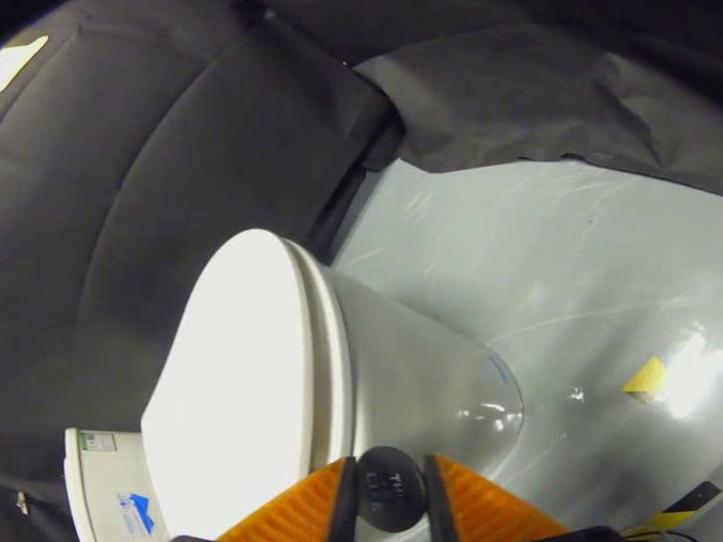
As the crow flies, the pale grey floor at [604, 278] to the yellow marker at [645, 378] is 0.173 metres.
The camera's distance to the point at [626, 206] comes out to 0.422 metres.
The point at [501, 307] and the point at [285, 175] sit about 0.539 metres from each other.
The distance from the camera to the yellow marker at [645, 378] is 0.310 metres.
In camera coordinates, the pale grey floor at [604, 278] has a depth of 0.411 metres.
